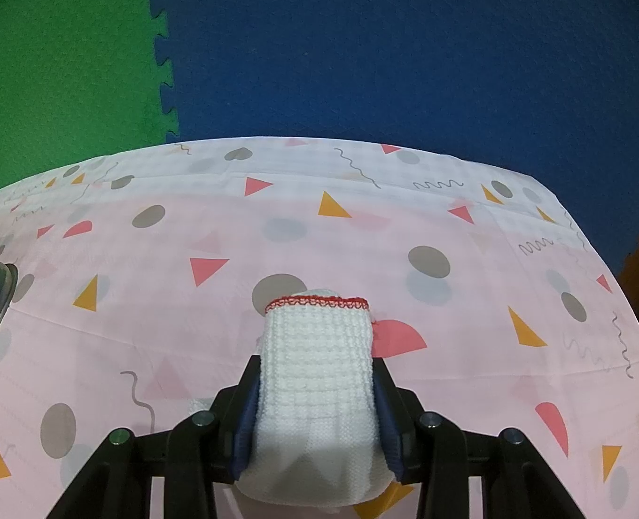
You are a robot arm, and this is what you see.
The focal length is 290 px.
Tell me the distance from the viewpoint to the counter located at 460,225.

225mm

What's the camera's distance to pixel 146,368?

118mm

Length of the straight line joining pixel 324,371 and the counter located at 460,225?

189mm

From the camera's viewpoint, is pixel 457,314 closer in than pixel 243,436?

Nope

